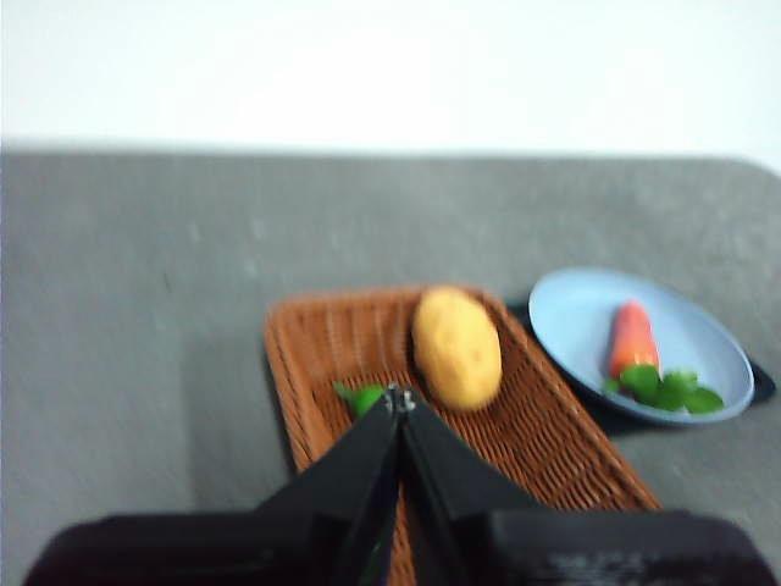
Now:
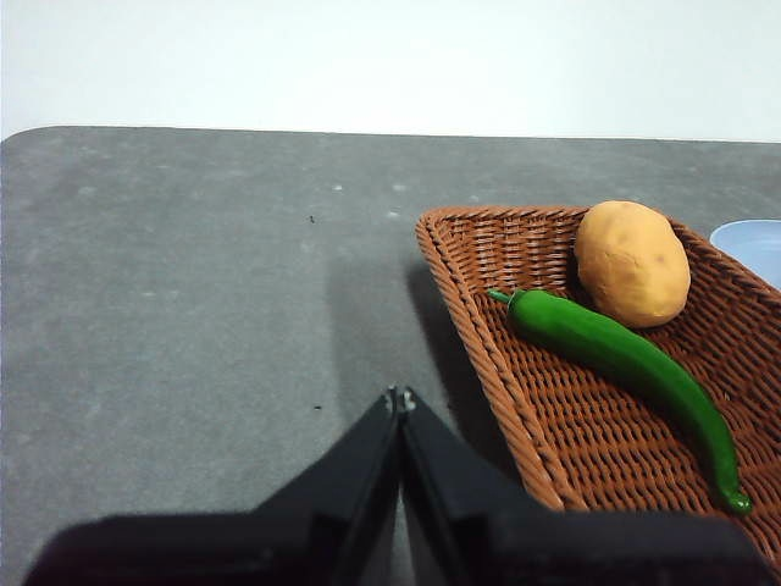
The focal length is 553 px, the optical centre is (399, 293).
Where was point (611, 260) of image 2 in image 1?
[438, 359]
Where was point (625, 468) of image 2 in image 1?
hidden
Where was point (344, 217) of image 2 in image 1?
[200, 276]
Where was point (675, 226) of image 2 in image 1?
[494, 309]
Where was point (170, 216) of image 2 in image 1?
[6, 285]
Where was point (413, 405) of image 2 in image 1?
on the gripper
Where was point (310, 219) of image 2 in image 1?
[164, 278]
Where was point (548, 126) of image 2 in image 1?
[409, 146]
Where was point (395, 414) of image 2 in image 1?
on the gripper
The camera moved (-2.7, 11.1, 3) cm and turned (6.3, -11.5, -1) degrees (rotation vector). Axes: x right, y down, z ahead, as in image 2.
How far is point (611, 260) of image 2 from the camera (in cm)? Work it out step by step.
Same point in image 1: (438, 359)
Lens distortion: small
Corrected for the turn = (438, 359) rotated by (-6.3, 11.5, 1) degrees = (553, 427)
Shift in y = 427 - 260 = 167 px
Pixels from centre = 427 - 293 = 134 px
Depth = (focal length * move down - pixels from centre * move ahead) / shift = (553 * 11.1 - 134 * 3) / 167 = (6138.3 - 402) / 167 = 5736.3 / 167 = 34.3 cm
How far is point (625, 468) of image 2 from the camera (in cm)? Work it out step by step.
Same point in image 1: hidden, so can't triangulate
Depth ≈ 26.4 cm
